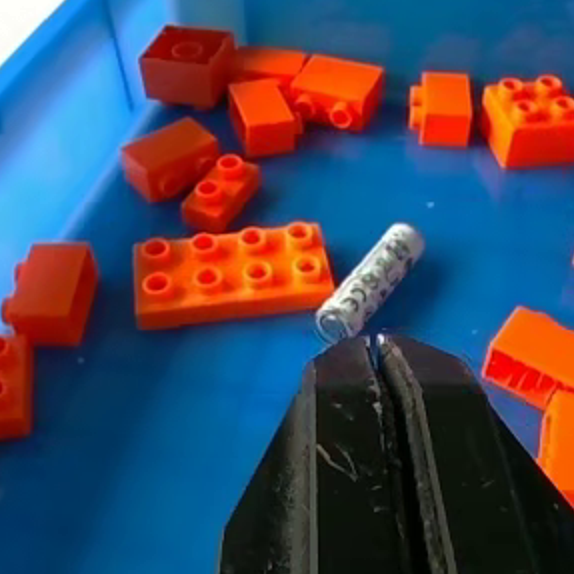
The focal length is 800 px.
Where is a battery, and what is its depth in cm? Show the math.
Pixel: (371, 281)
Opposite edges: (322, 339), (417, 230)
Span in pixels = sqrt((417 - 322)^2 + (339 - 230)^2) = 145 px
Actual span ≈ 4.5 cm
Distance from the camera = focal length * actual span / span in pixels = 800 * 4.5 / 145 = 24.8 cm
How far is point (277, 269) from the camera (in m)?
0.239
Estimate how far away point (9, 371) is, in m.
0.216
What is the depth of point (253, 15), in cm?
31.4
